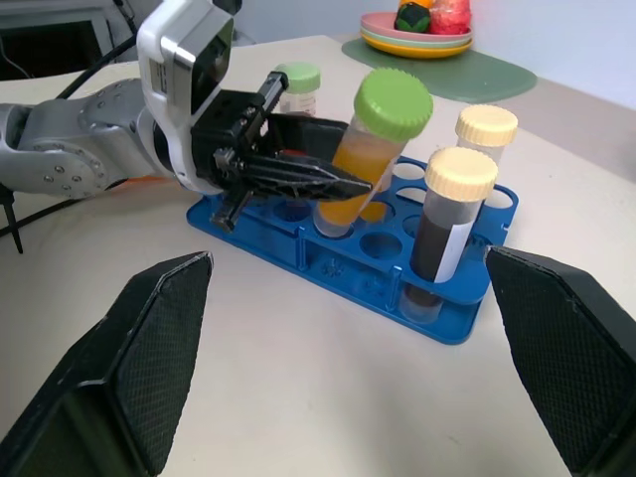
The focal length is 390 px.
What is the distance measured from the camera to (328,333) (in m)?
0.260

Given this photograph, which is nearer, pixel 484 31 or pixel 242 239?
pixel 242 239

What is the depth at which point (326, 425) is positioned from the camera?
0.213 meters

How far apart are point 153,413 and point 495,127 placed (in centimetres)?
23.3

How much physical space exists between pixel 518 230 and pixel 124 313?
345 millimetres

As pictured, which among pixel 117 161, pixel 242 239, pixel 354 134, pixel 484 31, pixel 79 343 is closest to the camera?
pixel 79 343

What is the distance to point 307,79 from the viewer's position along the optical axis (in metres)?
0.283

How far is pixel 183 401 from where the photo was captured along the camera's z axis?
83mm

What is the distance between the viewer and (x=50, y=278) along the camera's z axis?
0.943ft

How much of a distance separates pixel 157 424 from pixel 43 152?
0.243 metres

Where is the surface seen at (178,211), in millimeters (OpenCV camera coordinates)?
(-120, -21, 346)

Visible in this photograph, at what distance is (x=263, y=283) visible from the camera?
0.291 m

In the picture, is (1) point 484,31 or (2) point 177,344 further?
(1) point 484,31

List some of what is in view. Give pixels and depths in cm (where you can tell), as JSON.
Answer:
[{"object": "blue rack", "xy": [343, 259]}, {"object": "yellow-orange tube", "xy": [374, 149], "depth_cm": 20.4}, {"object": "dark brown tube", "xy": [443, 223], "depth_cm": 20.4}]

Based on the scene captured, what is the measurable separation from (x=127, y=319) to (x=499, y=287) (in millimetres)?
81

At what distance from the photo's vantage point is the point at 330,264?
0.956ft

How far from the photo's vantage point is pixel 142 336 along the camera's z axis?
0.064m

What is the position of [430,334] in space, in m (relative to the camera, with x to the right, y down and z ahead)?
(0.074, 0.064, 0.255)
